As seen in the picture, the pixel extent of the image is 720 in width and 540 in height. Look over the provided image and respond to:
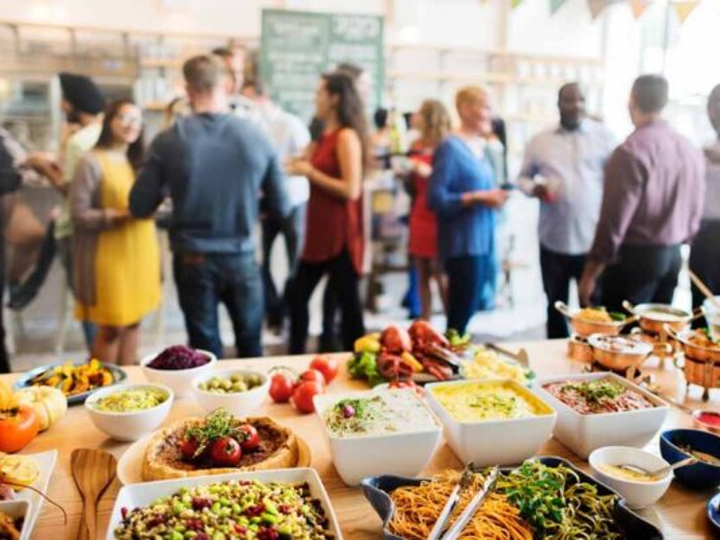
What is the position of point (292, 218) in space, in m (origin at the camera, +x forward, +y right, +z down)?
(4.30, -0.43, -0.33)

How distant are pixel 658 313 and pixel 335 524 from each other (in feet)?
5.06

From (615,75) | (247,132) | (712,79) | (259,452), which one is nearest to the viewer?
(259,452)

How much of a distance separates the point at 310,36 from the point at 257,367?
9.97ft

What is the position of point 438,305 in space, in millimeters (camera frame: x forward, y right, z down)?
(5209, 622, 281)

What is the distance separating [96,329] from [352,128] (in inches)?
68.2

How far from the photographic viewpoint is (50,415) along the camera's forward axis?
4.92 ft

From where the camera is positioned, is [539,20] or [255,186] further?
[539,20]

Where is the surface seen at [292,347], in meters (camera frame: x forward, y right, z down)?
(3.82, -0.38, 0.44)

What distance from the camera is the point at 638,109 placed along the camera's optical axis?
3.29 metres

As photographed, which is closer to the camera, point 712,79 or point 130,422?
point 130,422

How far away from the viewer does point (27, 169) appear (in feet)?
11.1

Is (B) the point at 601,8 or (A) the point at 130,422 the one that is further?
(B) the point at 601,8

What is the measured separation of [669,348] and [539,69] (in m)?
3.34

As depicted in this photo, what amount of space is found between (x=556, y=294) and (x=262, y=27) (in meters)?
2.49

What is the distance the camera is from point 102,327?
3568 millimetres

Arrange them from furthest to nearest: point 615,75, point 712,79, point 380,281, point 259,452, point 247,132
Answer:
point 380,281
point 615,75
point 712,79
point 247,132
point 259,452

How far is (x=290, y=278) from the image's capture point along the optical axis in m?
4.34

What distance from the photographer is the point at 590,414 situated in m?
1.33

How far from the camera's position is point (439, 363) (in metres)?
1.84

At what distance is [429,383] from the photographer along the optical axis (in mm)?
1616

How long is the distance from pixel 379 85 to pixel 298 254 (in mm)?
1357

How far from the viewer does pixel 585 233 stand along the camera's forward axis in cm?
364
